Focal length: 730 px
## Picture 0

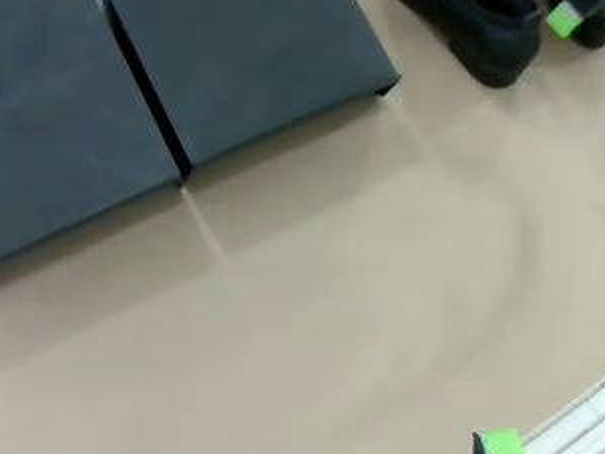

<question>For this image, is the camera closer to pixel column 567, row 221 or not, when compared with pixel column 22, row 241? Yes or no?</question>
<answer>no</answer>
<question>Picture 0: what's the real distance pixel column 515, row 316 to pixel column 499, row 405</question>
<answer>The distance of pixel column 515, row 316 from pixel column 499, row 405 is about 8.5 cm.</answer>
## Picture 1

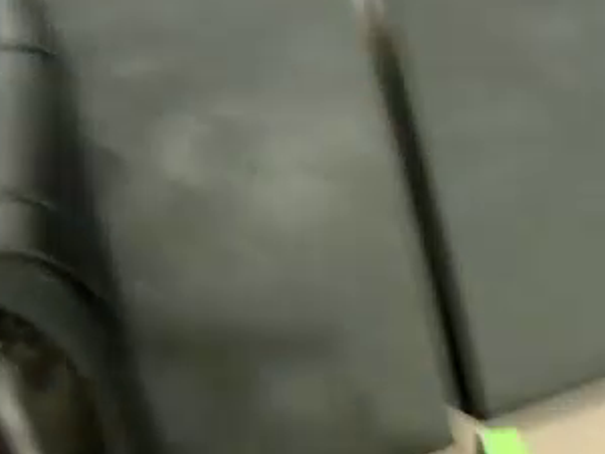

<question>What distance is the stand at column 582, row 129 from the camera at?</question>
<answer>Along the camera's viewing axis, the stand at column 582, row 129 is 31.5 cm out.</answer>
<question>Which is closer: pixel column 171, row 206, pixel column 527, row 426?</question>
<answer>In the comparison between pixel column 171, row 206 and pixel column 527, row 426, the closer to the camera is pixel column 171, row 206.</answer>
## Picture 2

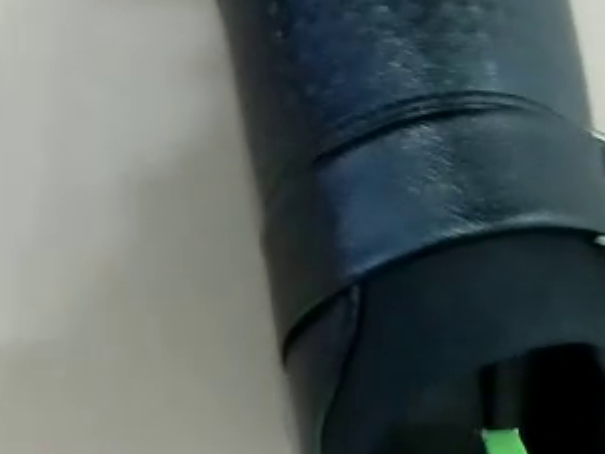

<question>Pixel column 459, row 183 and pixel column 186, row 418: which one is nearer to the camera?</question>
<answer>In this photo, of pixel column 459, row 183 and pixel column 186, row 418, the one closer to the camera is pixel column 459, row 183.</answer>
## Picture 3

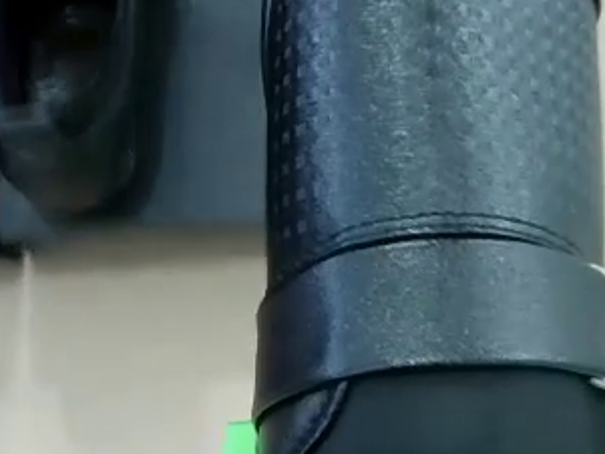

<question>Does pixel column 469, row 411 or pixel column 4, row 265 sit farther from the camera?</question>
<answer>Of pixel column 469, row 411 and pixel column 4, row 265, the camera is farther from pixel column 4, row 265.</answer>
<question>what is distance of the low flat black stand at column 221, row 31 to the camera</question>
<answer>The photo places the low flat black stand at column 221, row 31 at a depth of 37.8 cm.</answer>
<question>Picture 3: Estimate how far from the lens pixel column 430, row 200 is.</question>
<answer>From where the picture was taken, pixel column 430, row 200 is about 11.1 cm away.</answer>
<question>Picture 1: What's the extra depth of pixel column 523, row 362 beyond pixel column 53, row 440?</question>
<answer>Compared with pixel column 53, row 440, pixel column 523, row 362 is farther from the lens by 4.6 cm.</answer>
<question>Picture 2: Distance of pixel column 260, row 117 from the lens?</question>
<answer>The z-distance from the camera to pixel column 260, row 117 is 14.1 cm.</answer>
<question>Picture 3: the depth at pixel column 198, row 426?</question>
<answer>The scene depth at pixel column 198, row 426 is 37.6 cm.</answer>
